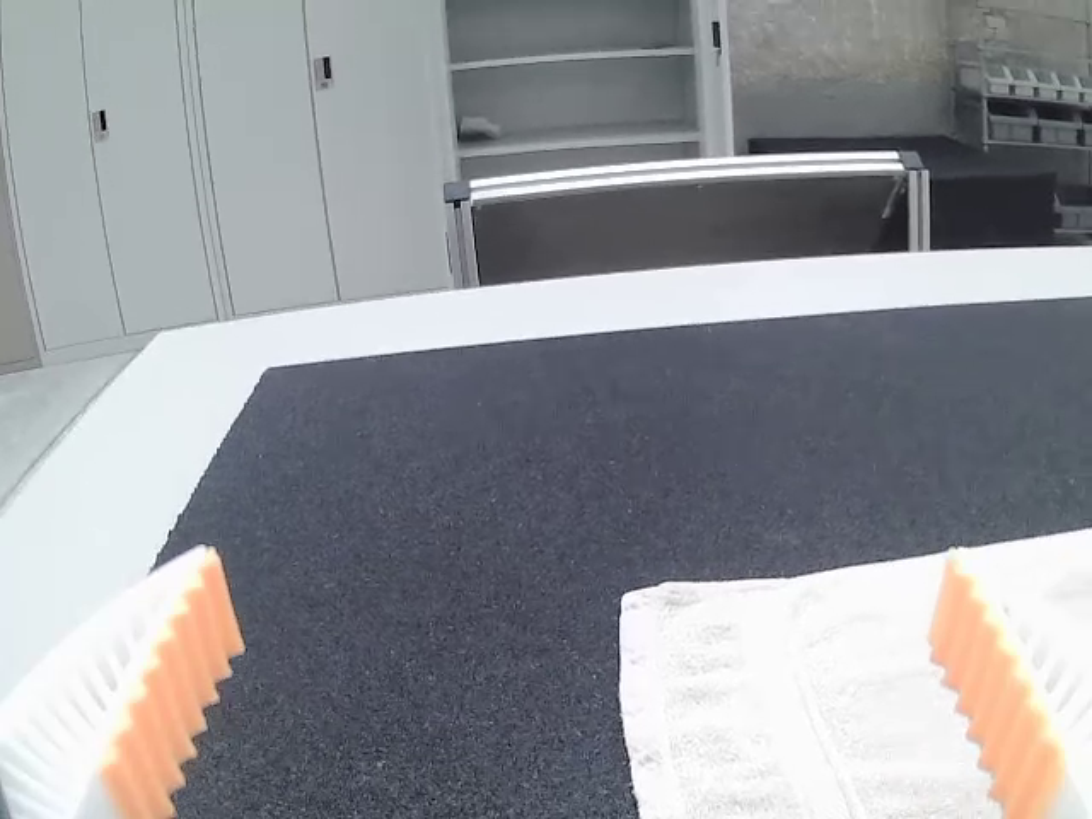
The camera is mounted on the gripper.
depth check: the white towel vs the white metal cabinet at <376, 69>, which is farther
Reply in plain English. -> My answer is the white metal cabinet.
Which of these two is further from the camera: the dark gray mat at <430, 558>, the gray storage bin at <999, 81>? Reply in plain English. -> The gray storage bin, I'd say.
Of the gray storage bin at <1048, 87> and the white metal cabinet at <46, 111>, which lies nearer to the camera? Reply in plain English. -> The white metal cabinet, I think.
